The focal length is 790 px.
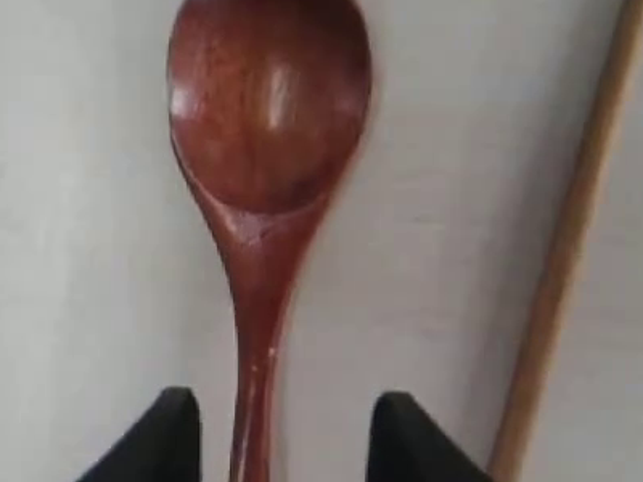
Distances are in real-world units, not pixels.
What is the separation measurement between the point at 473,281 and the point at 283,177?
4.8 cm

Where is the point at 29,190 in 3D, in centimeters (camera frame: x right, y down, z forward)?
(-6.2, -1.1, 16.5)

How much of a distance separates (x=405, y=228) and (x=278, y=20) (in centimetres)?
5.1

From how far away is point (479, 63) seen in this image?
169 millimetres

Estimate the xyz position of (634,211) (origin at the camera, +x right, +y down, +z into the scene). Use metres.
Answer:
(0.066, -0.006, 0.174)

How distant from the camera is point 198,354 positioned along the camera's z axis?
17.2cm

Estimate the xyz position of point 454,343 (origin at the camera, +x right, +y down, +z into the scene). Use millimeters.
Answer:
(29, 22, 175)

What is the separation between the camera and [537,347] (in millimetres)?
176

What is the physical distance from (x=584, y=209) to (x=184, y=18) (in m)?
0.092

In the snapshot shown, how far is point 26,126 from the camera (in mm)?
164

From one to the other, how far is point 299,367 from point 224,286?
0.024 m

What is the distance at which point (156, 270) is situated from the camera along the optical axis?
6.65 inches

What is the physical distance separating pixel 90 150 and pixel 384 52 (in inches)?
2.56

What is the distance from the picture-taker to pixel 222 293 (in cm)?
17.0

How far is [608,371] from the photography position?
177mm

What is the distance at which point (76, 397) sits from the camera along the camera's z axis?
17.1 centimetres

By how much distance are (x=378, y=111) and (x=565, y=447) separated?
84mm

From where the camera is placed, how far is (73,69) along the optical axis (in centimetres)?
16.3
